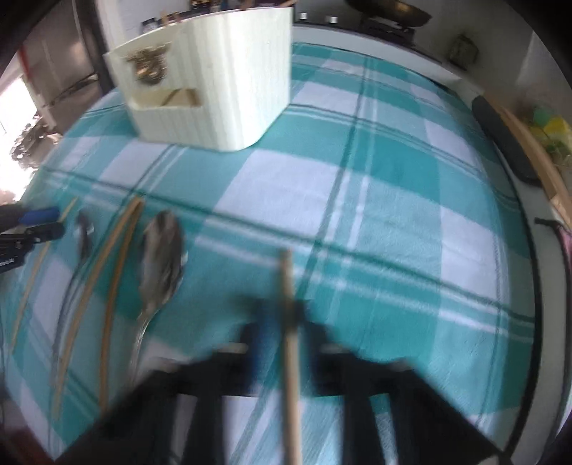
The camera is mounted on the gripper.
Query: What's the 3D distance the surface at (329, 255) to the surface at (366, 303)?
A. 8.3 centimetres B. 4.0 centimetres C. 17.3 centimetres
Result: B
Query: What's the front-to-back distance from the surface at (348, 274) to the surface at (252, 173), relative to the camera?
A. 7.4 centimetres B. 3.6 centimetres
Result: B
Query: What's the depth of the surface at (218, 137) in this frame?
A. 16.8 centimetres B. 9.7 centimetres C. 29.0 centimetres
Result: A
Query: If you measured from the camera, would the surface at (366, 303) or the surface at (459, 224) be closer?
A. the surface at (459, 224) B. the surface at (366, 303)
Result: B
